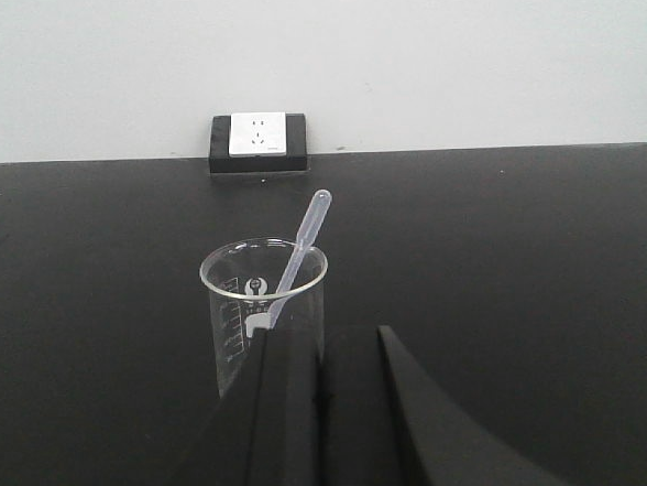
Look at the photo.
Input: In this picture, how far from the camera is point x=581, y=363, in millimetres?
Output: The depth is 386 mm.
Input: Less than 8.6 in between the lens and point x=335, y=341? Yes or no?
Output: Yes
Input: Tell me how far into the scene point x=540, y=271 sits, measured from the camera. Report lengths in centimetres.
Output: Approximately 50.7 cm.
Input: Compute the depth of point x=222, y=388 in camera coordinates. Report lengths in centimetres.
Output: It's about 35.0 cm away.
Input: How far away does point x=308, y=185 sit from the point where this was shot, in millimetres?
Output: 739 mm from the camera.
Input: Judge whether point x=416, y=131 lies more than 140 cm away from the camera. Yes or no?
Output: No
